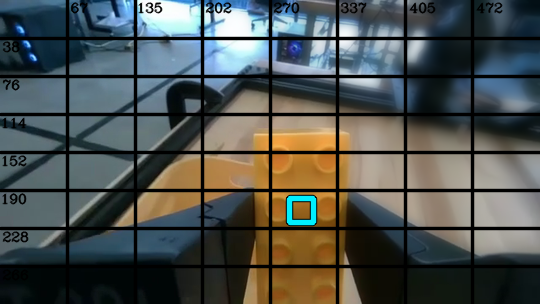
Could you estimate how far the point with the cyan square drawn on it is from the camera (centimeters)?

9.2

